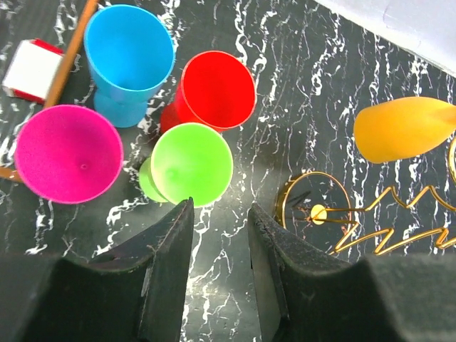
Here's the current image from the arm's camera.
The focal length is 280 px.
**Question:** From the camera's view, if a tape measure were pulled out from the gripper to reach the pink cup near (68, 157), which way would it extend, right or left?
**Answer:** left

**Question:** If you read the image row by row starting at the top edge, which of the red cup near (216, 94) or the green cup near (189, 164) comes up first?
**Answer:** the red cup

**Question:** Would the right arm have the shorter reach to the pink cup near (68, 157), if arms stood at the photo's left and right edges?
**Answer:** no

